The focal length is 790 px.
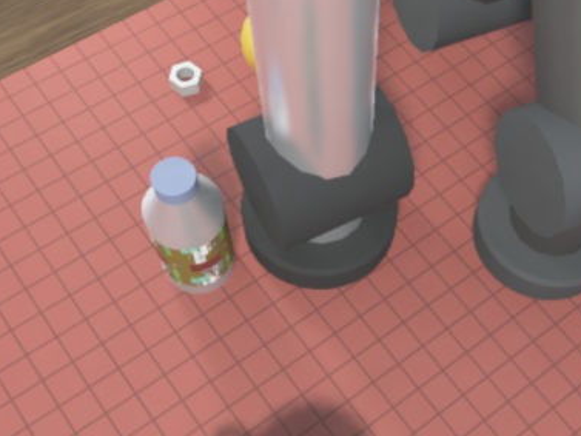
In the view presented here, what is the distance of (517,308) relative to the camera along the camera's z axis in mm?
627

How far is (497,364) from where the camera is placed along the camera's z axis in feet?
1.985

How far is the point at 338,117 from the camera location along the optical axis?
1.611 feet

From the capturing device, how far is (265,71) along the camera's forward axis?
0.474 metres

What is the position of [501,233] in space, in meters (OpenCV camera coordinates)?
(0.171, 0.012, 0.622)

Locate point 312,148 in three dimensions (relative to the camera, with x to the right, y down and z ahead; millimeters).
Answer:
(15, -45, 514)

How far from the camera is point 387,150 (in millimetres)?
550

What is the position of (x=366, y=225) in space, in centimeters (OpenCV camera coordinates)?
(6.1, 0.6, 62.9)

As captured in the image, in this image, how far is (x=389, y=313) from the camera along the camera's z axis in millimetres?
629

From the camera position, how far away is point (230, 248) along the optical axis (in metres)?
0.623

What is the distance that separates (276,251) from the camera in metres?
0.620

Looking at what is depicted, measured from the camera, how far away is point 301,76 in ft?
1.501
